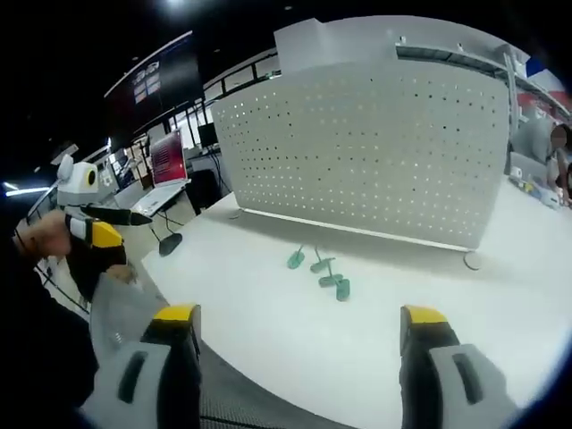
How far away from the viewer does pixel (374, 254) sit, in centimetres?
approximately 37.2 centimetres

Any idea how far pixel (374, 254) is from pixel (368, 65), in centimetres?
approximately 37.0 centimetres

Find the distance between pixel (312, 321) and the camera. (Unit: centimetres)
approximately 27.2 centimetres

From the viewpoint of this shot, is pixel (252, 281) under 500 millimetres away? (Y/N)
Y

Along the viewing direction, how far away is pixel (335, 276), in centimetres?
approximately 34.1 centimetres

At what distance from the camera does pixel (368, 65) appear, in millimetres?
approximately 228 millimetres

